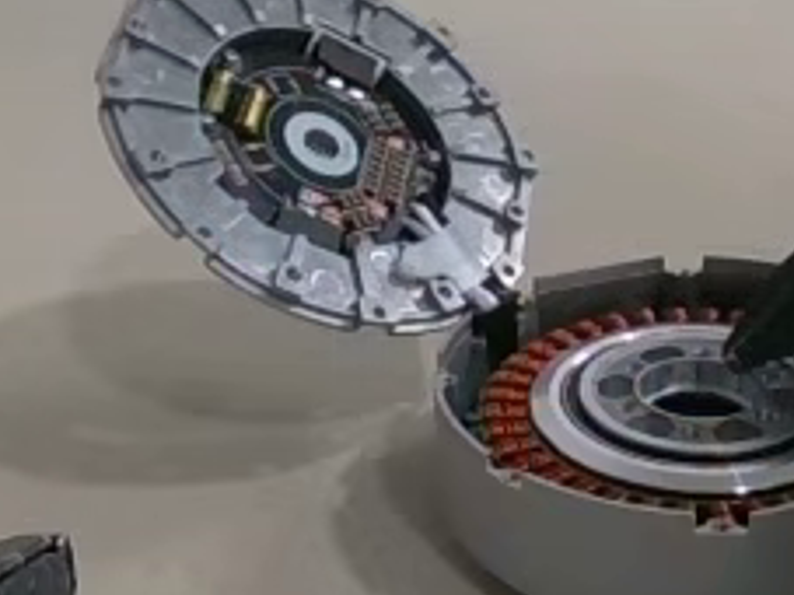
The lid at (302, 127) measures 8.7 cm across.
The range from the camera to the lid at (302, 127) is 26.9 cm.
